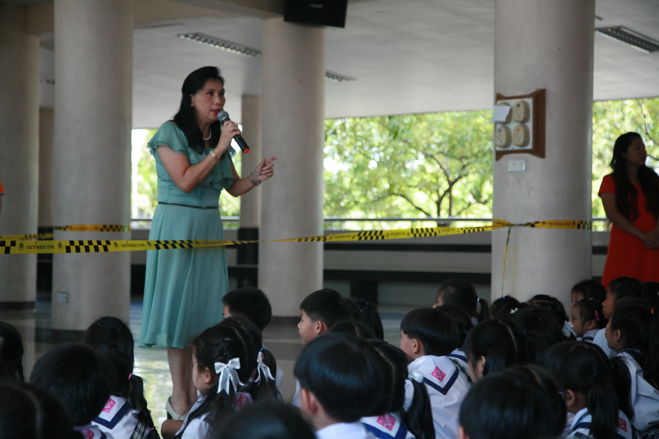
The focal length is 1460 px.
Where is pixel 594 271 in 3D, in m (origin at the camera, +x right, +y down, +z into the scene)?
(3.42, 0.67, 18.75)

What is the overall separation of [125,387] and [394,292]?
54.9ft

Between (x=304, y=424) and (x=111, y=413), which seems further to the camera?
(x=111, y=413)

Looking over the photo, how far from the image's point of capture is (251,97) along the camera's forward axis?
2189 cm

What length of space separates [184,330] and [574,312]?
237 cm

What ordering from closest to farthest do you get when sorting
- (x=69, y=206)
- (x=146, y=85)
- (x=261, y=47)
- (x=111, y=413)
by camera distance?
1. (x=111, y=413)
2. (x=69, y=206)
3. (x=261, y=47)
4. (x=146, y=85)

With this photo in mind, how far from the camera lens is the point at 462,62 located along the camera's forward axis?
18.1 meters

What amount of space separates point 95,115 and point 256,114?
33.6 ft

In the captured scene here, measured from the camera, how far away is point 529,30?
8.62 metres

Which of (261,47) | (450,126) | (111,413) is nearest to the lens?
(111,413)

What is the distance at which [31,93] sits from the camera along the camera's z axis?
16.0m

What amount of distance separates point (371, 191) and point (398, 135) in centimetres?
331

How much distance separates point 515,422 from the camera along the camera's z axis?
2725mm

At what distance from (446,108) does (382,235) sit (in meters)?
15.1

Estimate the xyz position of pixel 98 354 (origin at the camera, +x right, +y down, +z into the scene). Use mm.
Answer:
(-647, 380, 4086)

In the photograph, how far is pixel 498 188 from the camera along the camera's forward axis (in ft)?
29.5

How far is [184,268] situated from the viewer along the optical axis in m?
6.29

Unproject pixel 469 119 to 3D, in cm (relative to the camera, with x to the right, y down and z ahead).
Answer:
(418, -299, 4362)

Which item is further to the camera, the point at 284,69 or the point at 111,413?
the point at 284,69

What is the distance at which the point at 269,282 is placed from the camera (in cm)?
1402

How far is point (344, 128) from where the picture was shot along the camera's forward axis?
46.2 m

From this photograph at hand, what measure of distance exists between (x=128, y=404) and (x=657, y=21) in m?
11.4
